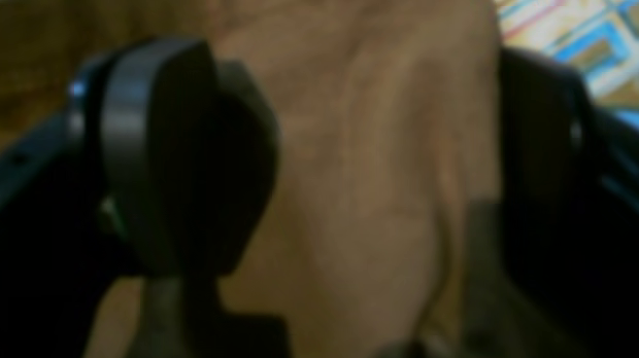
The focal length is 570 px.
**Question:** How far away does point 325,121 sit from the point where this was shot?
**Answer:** 108 millimeters.

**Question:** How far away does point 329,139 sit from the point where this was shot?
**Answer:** 108 millimeters.

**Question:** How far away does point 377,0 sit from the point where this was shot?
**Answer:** 106 millimeters.

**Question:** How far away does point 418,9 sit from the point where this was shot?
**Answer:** 105 millimeters.

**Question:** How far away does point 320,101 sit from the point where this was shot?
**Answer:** 109 millimeters.

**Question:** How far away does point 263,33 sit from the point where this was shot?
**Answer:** 110 millimeters.

